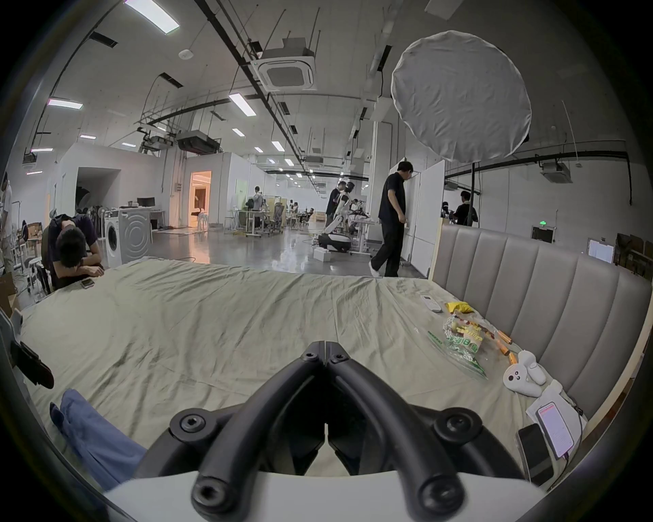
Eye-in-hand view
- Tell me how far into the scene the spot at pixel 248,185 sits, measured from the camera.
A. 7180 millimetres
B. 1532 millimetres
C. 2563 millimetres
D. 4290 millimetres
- A.
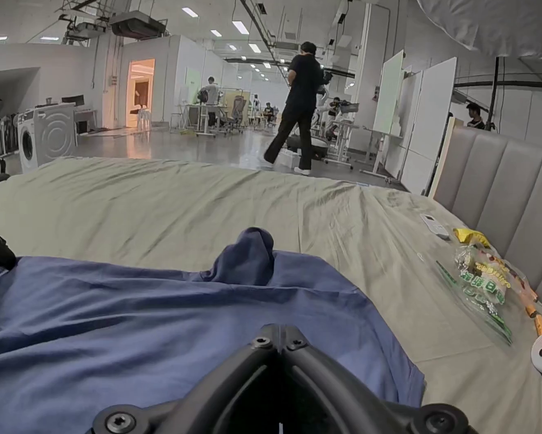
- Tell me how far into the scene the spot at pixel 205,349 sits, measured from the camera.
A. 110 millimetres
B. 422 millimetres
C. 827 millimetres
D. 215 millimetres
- D.
